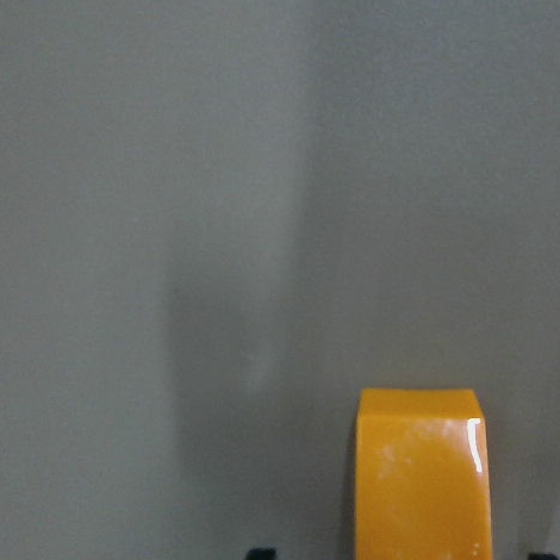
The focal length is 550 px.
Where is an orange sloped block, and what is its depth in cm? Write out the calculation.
Pixel: (421, 440)
Edge pixels: (356, 474), (487, 474)
Span in the image = 487 - 356 = 131 px
Actual span ≈ 3.1 cm
Depth = focal length * actual span / span in the image = 550 * 3.1 / 131 = 13.0 cm
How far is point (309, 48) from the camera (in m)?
0.146
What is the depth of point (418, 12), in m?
0.143
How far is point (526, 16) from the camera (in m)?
0.142
